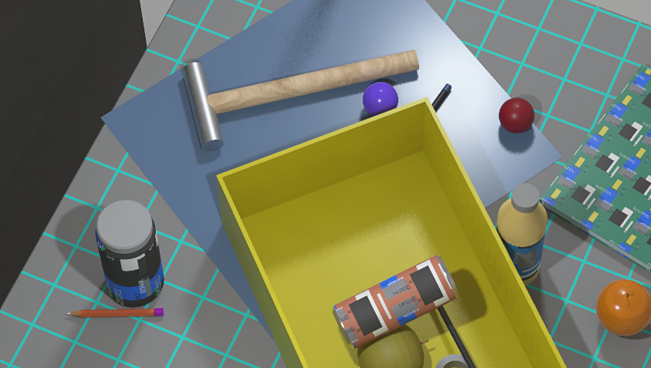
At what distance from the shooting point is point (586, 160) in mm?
2702

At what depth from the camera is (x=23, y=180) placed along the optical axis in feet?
10.32

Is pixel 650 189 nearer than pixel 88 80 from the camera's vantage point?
Yes

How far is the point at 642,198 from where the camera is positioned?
267.8 cm

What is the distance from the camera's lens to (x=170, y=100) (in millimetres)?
2765

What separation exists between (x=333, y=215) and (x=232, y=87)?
0.21 m

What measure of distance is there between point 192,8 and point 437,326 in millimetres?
523

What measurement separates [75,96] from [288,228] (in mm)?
650

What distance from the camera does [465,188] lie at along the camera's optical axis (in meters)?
2.59

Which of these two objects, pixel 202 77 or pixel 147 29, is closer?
pixel 202 77

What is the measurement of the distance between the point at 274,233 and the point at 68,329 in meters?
0.26

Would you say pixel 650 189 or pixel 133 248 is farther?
pixel 650 189

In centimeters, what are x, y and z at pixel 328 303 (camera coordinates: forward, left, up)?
(263.2, -0.3, -13.8)

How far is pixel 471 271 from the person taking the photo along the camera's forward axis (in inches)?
104.28

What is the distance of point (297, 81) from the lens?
9.008 ft

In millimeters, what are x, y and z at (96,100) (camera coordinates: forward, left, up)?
(3317, 332, 121)

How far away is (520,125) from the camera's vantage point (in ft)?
8.88
